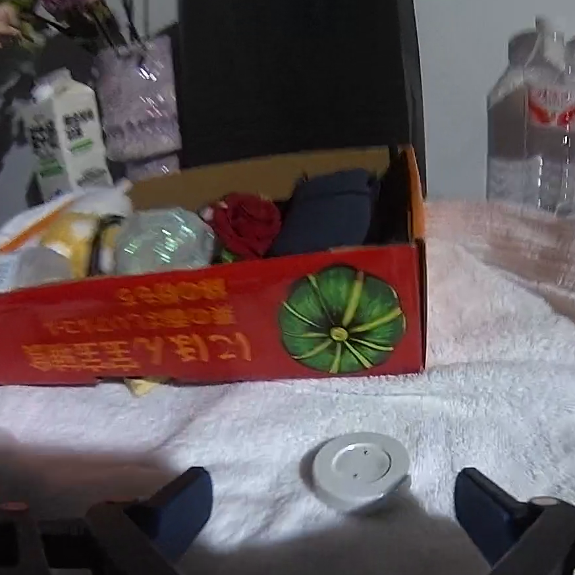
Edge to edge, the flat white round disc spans 0.038 meters.
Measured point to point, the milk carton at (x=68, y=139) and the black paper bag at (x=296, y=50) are 0.291 meters apart.
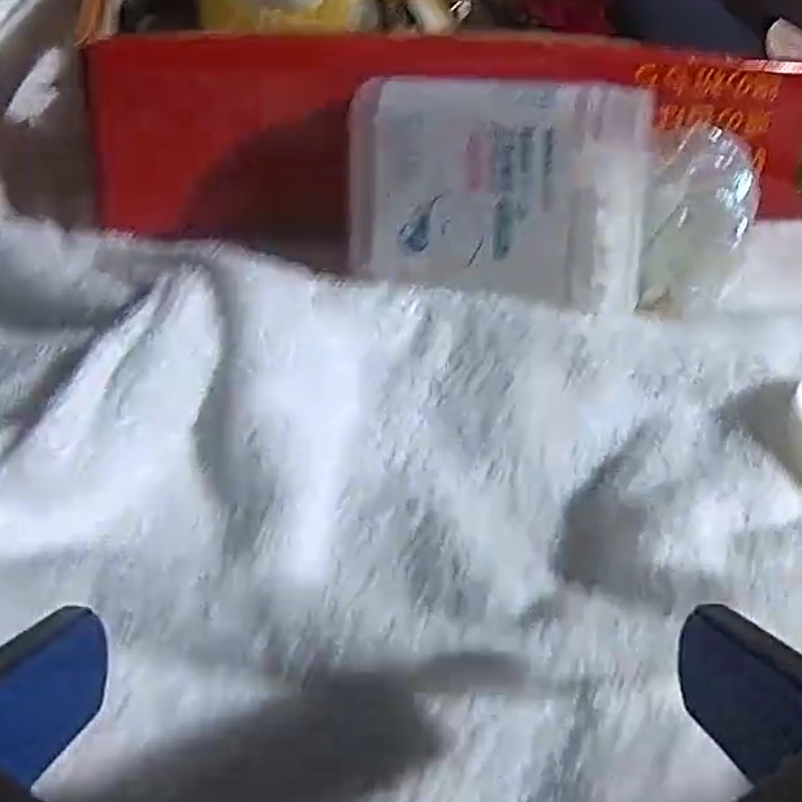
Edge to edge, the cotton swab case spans 0.057 meters.
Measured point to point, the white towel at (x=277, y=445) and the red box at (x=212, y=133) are 0.116 meters apart.
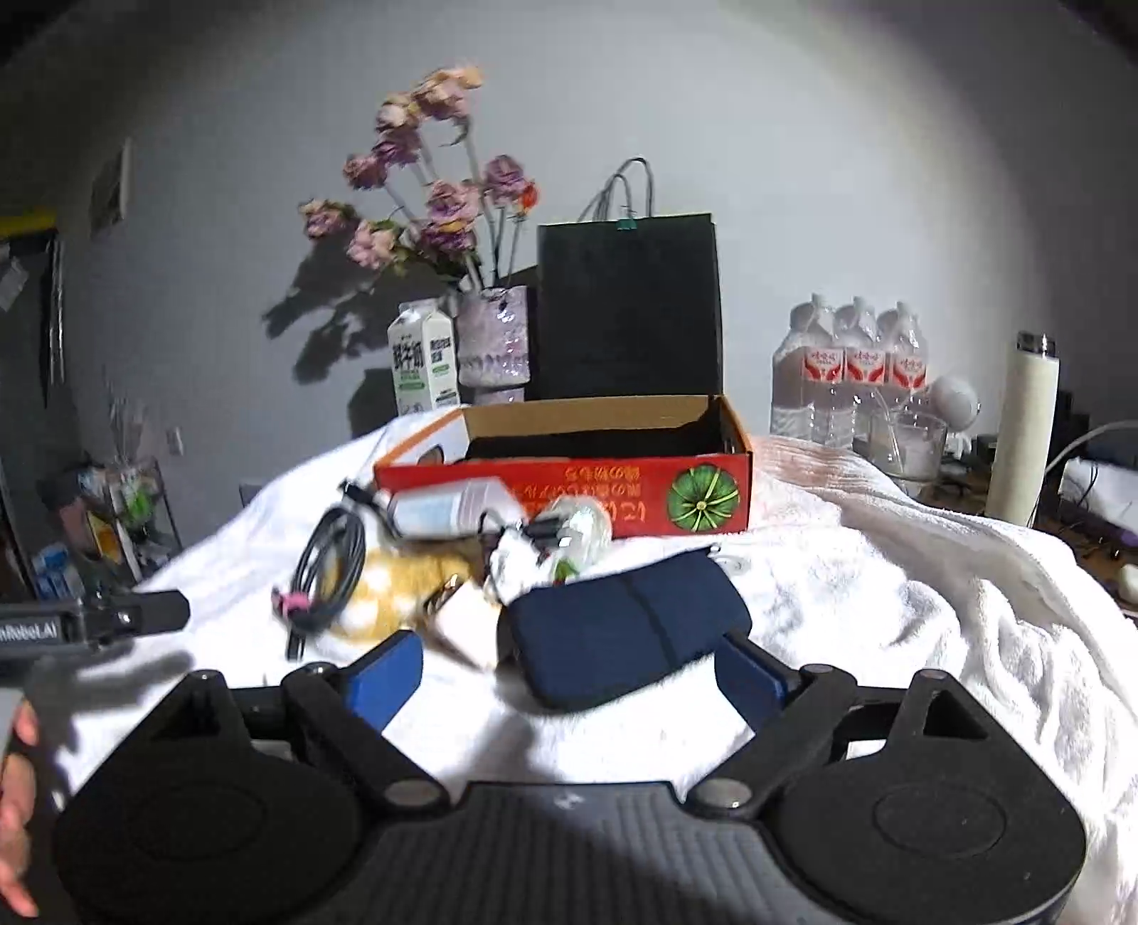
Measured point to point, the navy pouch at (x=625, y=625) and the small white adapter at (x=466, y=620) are 0.080 meters apart.
